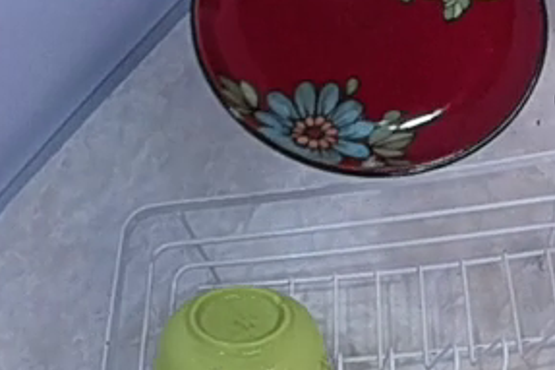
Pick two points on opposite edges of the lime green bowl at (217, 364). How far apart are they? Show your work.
Real size ≈ 9.9 cm
Edges: (155, 364), (327, 364)
Size in pixels = 327 − 155 = 172 px
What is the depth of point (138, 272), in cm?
53.9
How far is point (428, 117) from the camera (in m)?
0.262
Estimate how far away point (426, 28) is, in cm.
28.9
